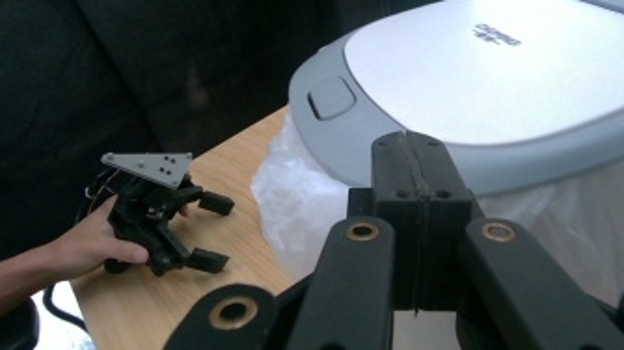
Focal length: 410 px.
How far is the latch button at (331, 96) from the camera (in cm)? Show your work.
True size ≈ 2.2 cm
Opposite edges: (311, 107), (349, 88)
Size in the image = sqrt((349 - 311)^2 + (107 - 88)^2) = 42 px
Distance from the camera = focal length * true size / size in the image = 410 * 2.2 / 42 = 21.5 cm
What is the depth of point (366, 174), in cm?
15.5
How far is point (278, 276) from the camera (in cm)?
43.1
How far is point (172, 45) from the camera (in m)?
1.240
